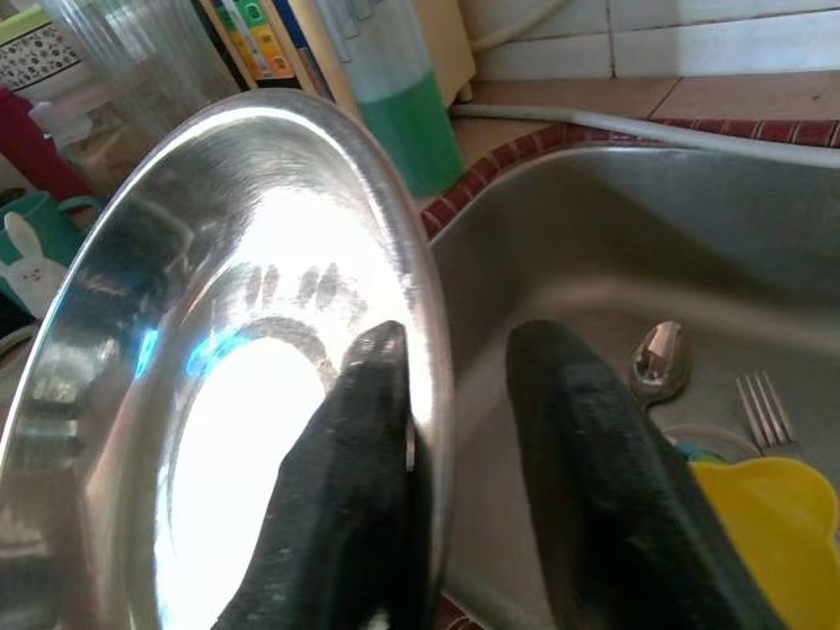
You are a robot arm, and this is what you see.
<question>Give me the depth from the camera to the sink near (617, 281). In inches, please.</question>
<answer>17.0 in</answer>
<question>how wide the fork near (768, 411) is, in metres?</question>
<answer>0.022 m</answer>
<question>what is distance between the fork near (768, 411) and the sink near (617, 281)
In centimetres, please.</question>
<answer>14.2 cm</answer>
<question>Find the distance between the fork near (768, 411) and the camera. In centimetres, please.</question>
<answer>34.3 cm</answer>
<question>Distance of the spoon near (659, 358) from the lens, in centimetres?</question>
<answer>38.8 cm</answer>
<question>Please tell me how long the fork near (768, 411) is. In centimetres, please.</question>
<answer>5.2 cm</answer>
